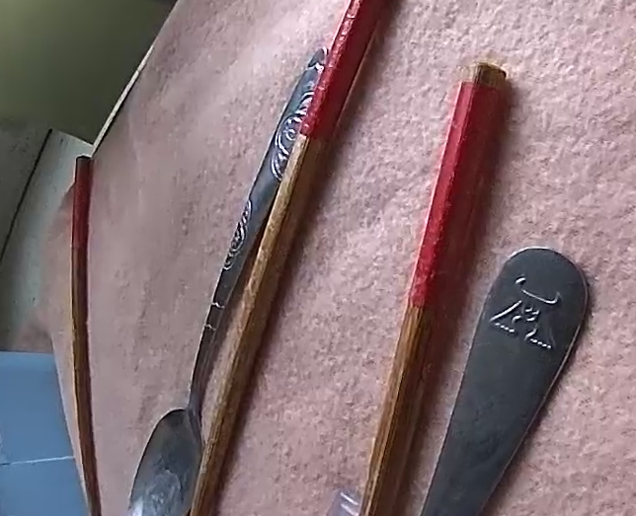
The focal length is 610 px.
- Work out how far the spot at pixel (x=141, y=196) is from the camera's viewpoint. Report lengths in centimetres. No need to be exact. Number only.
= 23
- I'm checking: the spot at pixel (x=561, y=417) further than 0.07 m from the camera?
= yep
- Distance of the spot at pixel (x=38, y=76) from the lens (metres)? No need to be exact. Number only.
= 0.30
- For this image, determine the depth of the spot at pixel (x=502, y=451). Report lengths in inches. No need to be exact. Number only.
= 4
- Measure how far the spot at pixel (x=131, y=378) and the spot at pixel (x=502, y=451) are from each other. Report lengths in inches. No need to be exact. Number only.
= 6
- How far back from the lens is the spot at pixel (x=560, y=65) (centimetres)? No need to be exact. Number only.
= 10
